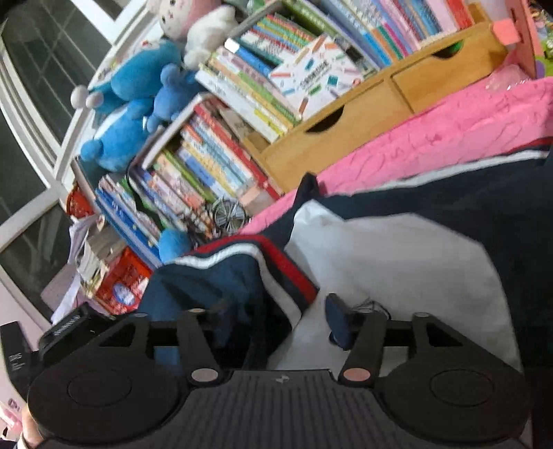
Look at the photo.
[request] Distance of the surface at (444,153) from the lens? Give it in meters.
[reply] Depth: 0.207 m.
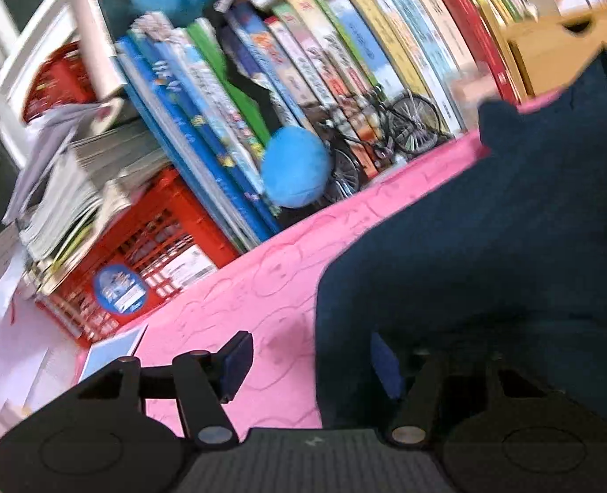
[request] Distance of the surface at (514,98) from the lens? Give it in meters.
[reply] Depth: 0.273 m.
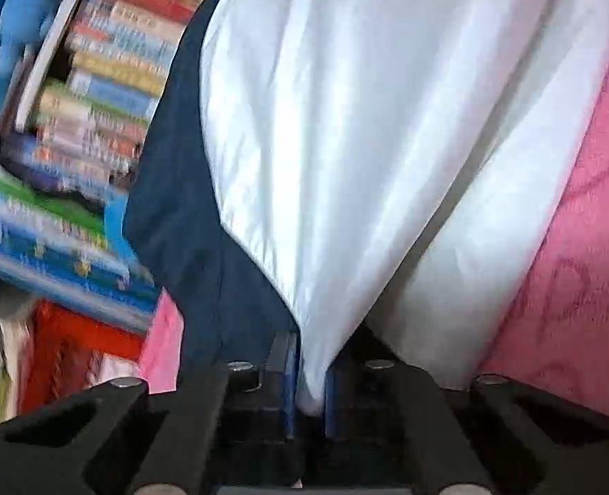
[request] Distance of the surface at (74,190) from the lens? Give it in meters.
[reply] Depth: 0.527 m.
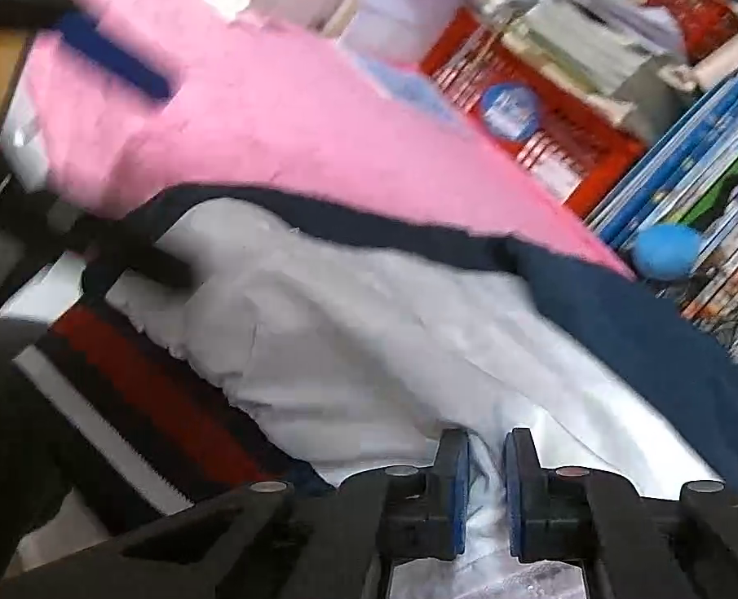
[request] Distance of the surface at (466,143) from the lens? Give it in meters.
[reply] Depth: 0.706 m.
